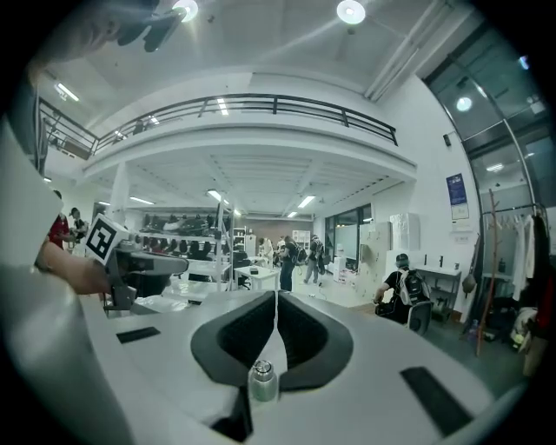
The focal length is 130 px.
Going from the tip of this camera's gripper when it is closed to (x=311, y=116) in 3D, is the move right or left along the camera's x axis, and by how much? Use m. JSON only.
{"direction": "right", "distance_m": 0.635}

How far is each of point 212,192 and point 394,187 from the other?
4529 mm

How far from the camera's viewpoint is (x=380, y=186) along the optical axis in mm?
2768

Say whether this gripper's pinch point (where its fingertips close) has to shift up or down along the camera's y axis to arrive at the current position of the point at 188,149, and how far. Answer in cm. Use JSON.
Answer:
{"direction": "up", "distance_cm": 122.7}

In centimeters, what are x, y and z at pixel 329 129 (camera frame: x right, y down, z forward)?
(76.0, -143.0, 154.7)

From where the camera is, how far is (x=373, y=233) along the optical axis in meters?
2.632

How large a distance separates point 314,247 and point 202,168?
3845 millimetres

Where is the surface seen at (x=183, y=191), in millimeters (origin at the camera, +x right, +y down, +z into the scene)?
(-3411, -1348, 4125)

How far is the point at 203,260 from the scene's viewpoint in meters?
2.197

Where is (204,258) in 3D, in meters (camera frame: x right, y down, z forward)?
(-1.326, 0.555, 2.201)

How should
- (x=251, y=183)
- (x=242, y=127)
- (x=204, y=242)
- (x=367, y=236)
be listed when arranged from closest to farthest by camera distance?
(x=242, y=127) → (x=204, y=242) → (x=367, y=236) → (x=251, y=183)

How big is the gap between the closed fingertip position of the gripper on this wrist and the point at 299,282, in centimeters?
463.4

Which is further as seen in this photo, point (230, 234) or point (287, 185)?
point (287, 185)

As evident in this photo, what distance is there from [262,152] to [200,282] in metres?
2.421

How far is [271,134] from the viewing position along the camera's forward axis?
1.586m

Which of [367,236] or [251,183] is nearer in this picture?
[367,236]

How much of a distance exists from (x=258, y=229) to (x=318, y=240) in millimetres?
2483

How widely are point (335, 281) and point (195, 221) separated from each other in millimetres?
4660

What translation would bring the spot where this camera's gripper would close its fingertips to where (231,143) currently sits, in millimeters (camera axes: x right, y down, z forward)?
(-610, -1205, 1446)

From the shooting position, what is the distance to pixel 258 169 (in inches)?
110.90

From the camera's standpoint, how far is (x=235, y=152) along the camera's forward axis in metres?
1.740

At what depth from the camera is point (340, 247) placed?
4.514 meters

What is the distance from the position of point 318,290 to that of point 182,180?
16.789ft

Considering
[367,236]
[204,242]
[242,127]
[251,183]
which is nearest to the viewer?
[242,127]

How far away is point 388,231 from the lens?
220.7cm

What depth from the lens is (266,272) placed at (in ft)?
8.921

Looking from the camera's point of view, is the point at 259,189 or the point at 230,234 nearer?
the point at 230,234
